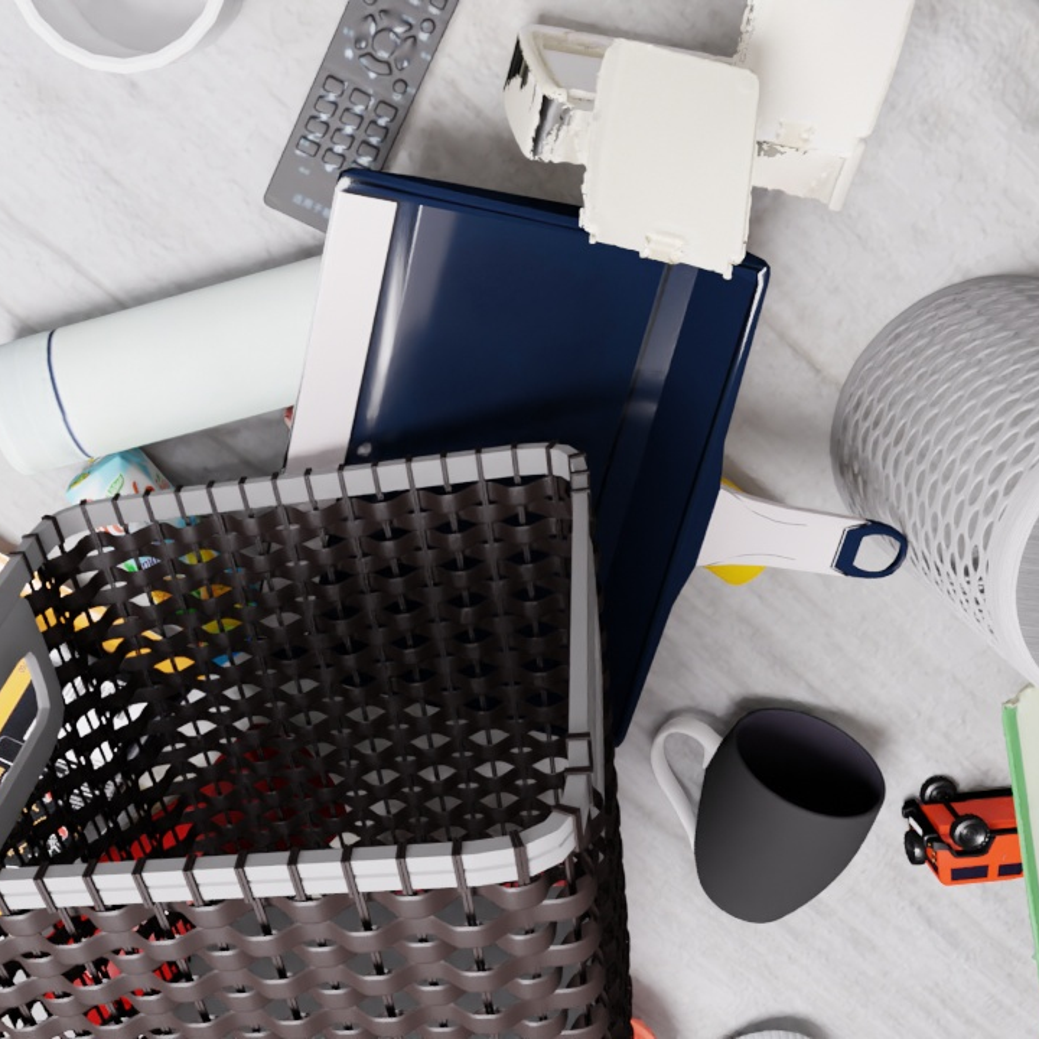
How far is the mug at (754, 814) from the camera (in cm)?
72.6
